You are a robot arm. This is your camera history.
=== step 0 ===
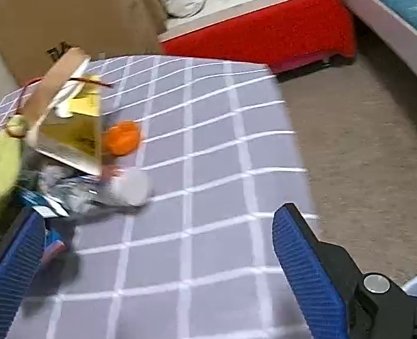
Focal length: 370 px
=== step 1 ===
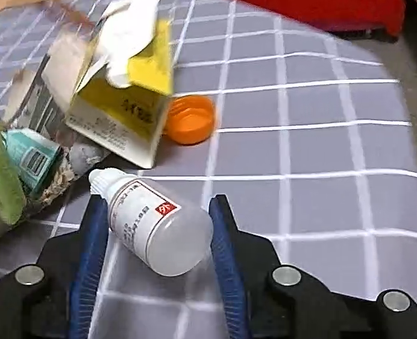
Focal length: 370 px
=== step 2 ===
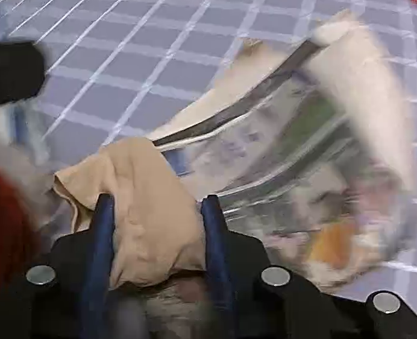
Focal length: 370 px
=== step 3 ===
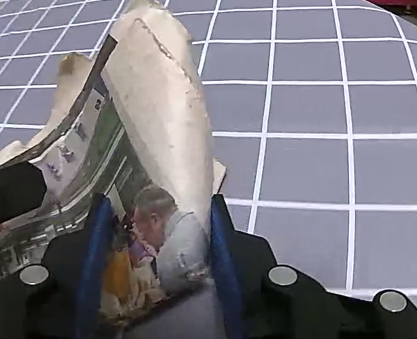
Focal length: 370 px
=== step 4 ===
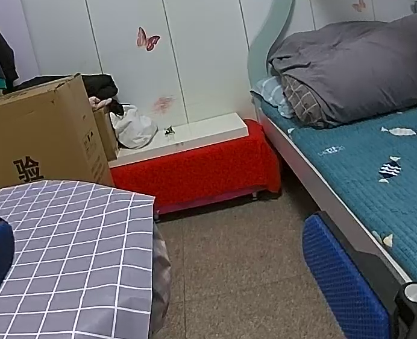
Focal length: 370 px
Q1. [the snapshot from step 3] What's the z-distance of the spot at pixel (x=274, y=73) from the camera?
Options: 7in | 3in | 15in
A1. 7in

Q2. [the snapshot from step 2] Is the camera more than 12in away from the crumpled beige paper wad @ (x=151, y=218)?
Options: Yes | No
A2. No

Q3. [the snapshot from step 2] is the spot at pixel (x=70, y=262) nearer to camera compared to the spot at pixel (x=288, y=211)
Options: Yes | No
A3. Yes

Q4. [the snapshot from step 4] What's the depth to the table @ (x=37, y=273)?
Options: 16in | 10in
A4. 16in

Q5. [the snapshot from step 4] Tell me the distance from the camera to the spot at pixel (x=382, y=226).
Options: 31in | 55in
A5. 31in

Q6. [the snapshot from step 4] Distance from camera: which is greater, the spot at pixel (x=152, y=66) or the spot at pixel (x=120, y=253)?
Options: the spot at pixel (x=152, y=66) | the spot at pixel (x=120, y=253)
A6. the spot at pixel (x=152, y=66)

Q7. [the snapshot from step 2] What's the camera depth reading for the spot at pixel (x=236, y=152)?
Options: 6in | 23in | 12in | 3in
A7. 6in

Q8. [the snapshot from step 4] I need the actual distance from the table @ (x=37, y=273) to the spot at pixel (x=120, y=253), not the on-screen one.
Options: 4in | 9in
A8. 4in

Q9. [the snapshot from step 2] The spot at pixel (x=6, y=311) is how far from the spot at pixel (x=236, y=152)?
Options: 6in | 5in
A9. 5in

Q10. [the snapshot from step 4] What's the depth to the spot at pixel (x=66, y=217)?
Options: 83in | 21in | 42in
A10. 21in

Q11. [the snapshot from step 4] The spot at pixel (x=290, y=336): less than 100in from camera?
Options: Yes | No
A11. Yes

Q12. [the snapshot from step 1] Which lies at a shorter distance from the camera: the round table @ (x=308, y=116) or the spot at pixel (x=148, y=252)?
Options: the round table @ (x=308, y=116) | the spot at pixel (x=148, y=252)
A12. the spot at pixel (x=148, y=252)

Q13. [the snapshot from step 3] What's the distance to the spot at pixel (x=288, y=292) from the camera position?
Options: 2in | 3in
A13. 3in

